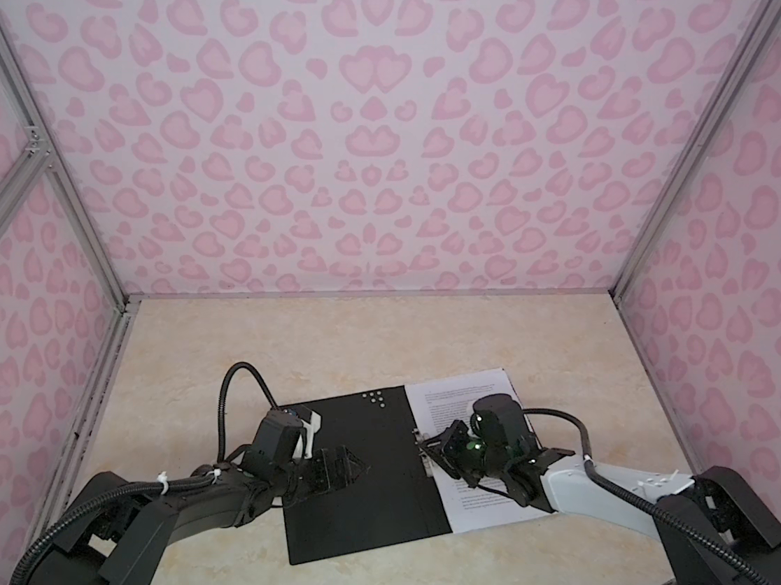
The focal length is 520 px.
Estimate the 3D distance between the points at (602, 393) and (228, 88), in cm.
92.0
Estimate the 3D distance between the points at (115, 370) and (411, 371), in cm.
63.2
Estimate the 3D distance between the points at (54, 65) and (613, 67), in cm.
93.8
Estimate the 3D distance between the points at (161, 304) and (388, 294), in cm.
53.7
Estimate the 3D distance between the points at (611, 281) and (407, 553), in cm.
83.1
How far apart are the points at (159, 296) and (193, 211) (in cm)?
26.4
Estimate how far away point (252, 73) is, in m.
0.899
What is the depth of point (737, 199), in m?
0.911
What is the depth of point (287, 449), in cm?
75.0
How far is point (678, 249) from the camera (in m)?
1.072
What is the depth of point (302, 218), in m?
1.115
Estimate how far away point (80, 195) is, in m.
1.055
